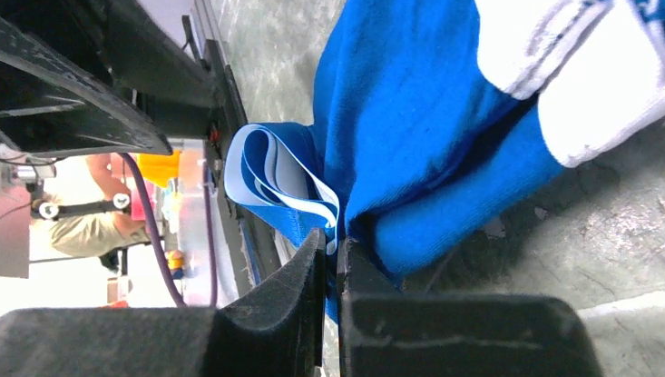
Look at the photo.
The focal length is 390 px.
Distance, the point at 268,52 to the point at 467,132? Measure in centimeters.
23.6

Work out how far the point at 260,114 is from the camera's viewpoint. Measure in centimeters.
30.7

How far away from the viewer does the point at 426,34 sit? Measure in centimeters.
10.8

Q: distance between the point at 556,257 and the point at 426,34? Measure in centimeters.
6.7

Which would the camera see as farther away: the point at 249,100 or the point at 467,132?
point at 249,100

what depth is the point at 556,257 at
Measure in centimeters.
8.9

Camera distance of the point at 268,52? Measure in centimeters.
28.8

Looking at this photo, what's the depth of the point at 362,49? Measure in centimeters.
12.7

